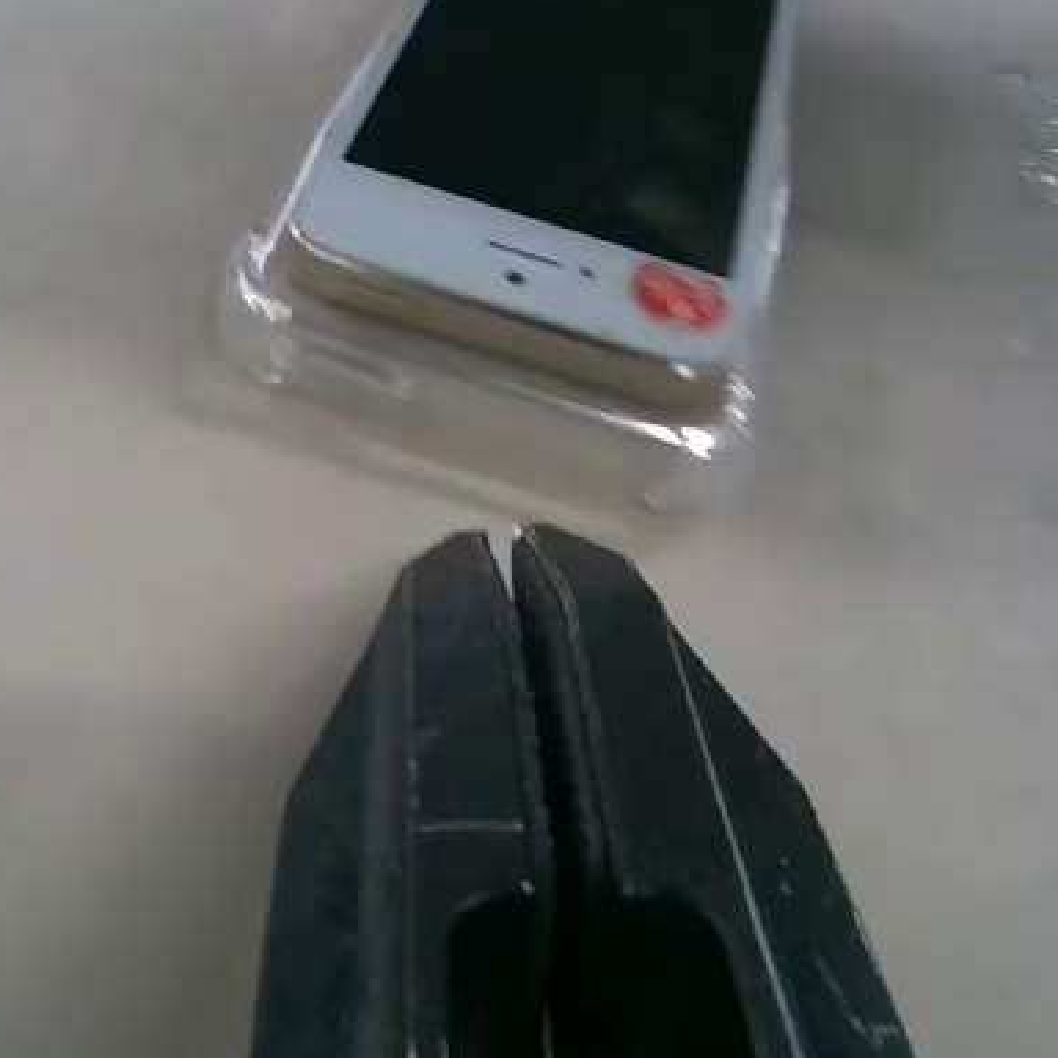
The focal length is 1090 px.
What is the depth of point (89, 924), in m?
0.082
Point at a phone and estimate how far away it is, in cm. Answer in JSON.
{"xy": [546, 177], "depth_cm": 12.8}
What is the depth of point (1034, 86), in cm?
18.9
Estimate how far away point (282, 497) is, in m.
0.114
